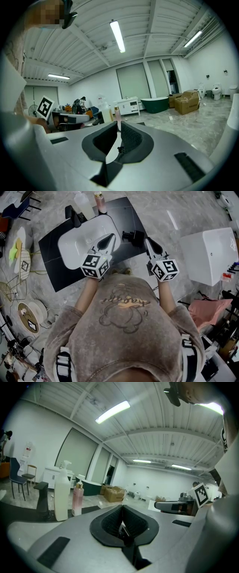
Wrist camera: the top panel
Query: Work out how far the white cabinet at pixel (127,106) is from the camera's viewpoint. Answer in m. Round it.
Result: approx. 2.4 meters
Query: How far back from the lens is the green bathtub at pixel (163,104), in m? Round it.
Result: approx. 1.9 meters
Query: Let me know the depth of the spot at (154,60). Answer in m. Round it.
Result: approx. 2.6 meters
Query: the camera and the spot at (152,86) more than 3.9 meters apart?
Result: no
